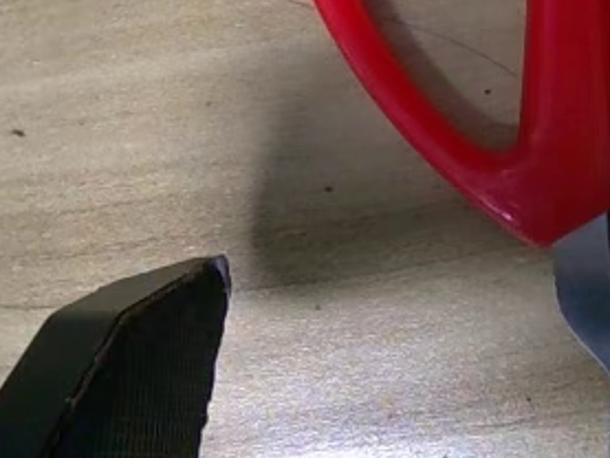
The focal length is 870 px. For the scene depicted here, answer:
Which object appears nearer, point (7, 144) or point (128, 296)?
point (128, 296)

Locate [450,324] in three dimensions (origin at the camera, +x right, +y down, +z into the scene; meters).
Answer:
(0.019, 0.012, 0.112)

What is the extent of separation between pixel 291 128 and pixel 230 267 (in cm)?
2.0

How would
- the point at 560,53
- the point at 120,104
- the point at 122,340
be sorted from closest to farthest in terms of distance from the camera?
the point at 122,340
the point at 560,53
the point at 120,104

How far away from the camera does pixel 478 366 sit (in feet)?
0.364

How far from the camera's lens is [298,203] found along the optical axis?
0.117 metres

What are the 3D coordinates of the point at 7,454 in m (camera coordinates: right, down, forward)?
(-0.021, 0.016, 0.067)

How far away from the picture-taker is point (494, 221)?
108 mm

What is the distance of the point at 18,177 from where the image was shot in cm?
12.9

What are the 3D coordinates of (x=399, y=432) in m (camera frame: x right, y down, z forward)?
(0.013, 0.027, 0.115)

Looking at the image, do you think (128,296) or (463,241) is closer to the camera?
(128,296)

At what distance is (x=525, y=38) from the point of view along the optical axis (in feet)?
0.347

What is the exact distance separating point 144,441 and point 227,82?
5.5 cm

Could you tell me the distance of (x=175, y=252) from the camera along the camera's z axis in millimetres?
123

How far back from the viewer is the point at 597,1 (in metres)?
0.100

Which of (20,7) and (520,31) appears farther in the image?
(20,7)

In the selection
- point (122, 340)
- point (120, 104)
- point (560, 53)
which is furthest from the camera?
point (120, 104)

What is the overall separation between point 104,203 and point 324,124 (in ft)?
0.108

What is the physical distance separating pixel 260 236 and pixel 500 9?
0.142 ft

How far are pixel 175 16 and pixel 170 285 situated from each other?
46 mm

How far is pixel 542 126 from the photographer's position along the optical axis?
102mm

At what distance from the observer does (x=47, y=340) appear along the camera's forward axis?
78 mm

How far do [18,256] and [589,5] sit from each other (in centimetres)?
8.5
